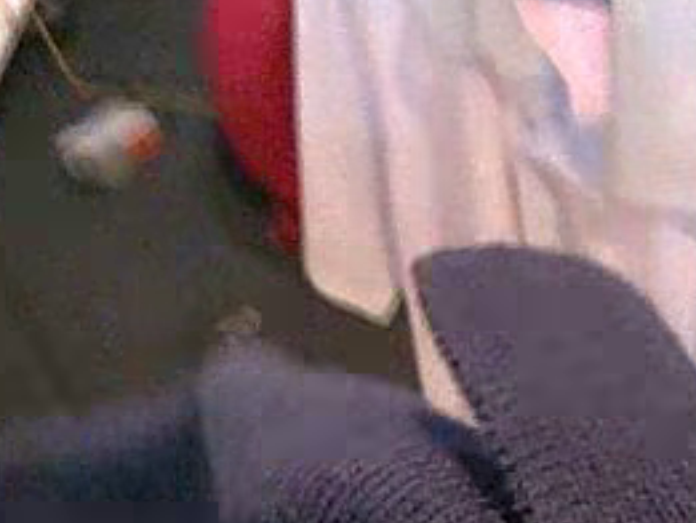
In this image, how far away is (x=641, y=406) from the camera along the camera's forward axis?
0.264 feet

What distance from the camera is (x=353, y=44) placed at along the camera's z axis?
700 millimetres

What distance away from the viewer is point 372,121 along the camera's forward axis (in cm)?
71.8

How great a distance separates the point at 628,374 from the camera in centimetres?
8.5

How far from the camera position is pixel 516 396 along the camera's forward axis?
0.080 m

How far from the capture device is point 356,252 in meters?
0.760

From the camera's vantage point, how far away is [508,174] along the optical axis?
2.136 feet

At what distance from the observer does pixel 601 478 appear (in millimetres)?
71

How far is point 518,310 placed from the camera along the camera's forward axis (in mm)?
95
